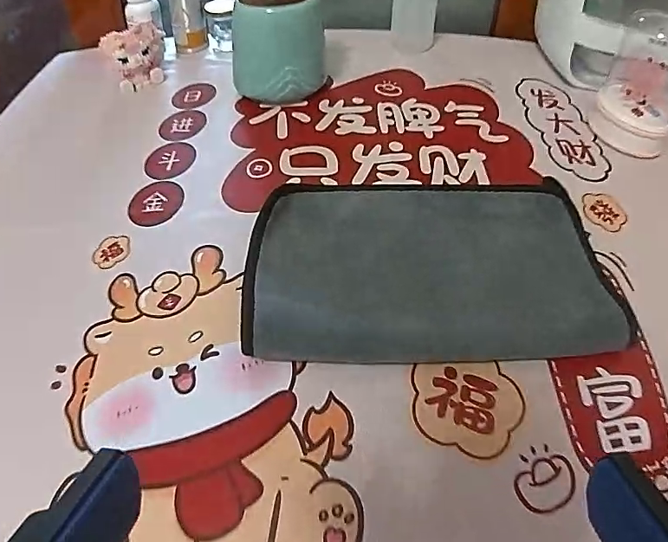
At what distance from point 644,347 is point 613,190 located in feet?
0.674

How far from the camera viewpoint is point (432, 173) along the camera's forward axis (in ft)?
1.710

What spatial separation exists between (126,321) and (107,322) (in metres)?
0.018

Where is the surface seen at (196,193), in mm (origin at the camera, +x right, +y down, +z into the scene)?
(-133, -76, 502)

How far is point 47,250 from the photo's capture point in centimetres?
45.6

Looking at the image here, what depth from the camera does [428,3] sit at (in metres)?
0.663

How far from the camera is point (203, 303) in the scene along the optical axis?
412mm

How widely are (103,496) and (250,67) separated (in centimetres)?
55.6

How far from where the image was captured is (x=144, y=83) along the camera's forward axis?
0.649 meters

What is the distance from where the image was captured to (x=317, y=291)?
39.4 centimetres

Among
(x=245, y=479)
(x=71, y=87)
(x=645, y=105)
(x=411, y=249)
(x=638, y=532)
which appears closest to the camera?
(x=638, y=532)

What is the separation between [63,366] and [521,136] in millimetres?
521

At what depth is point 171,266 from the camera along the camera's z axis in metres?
0.439

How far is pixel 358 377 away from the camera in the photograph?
14.48 inches

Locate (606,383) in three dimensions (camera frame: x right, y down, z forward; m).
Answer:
(0.207, 0.083, 0.360)

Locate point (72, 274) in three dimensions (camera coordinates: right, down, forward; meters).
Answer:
(-0.232, 0.000, 0.434)

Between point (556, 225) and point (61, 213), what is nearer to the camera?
point (556, 225)

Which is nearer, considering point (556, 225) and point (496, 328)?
point (496, 328)

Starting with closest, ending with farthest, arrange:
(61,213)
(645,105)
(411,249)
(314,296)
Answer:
1. (314,296)
2. (411,249)
3. (61,213)
4. (645,105)

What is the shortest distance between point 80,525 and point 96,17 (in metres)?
0.864

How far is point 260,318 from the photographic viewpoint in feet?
1.176

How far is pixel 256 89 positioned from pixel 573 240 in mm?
383

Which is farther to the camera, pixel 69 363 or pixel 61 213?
pixel 61 213
